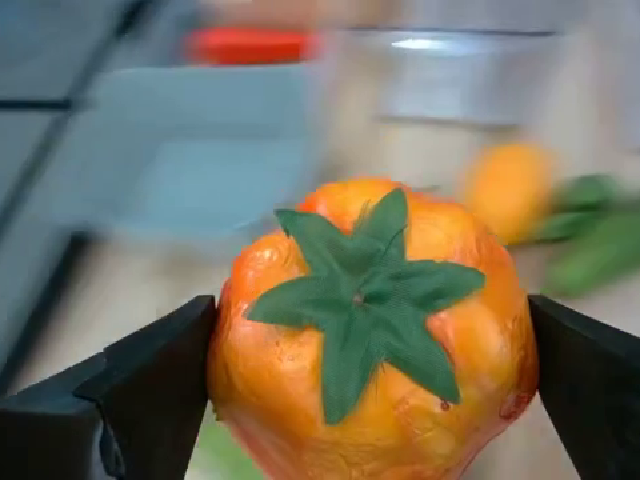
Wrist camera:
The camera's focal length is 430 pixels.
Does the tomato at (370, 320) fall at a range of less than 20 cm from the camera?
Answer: Yes
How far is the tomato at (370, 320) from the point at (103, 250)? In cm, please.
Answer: Best guess: 37.0 cm.
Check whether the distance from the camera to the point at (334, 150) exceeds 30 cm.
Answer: Yes
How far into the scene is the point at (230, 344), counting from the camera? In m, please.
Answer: The point at (230, 344) sits about 0.087 m away.
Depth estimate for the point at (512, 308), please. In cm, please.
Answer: The point at (512, 308) sits about 8.6 cm away.
